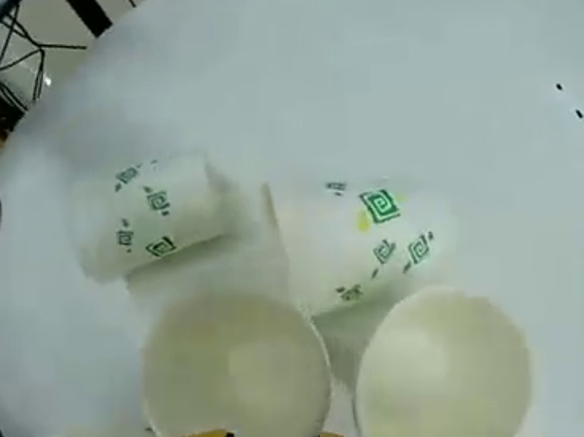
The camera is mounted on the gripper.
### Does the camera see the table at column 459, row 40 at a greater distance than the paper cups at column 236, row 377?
yes

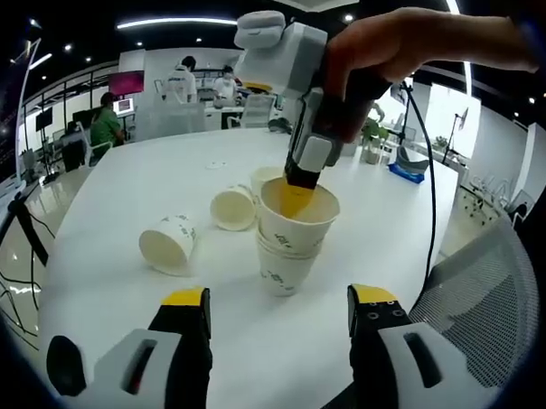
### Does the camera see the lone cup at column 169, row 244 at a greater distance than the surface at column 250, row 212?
no

